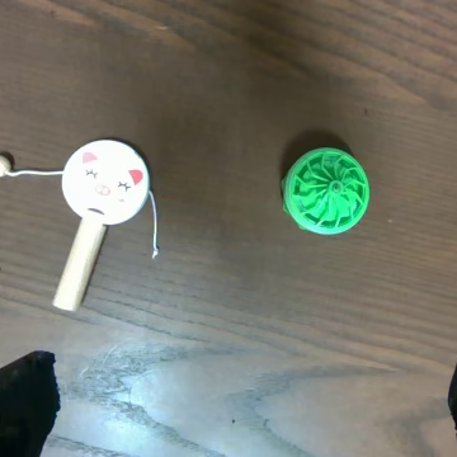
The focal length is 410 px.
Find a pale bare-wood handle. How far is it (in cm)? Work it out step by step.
Pixel: (88, 240)
Edge pixels: (64, 308), (95, 220)
Apparent span = √((95 − 64)² + (308 − 220)²) = 93 px
Physical span ≈ 5.5 cm
Distance from the camera = focal length × physical span / apparent span = 410 × 5.5 / 93 = 24.2 cm
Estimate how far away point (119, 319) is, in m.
0.254
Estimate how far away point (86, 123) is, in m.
0.252
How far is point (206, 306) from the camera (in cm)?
26.1
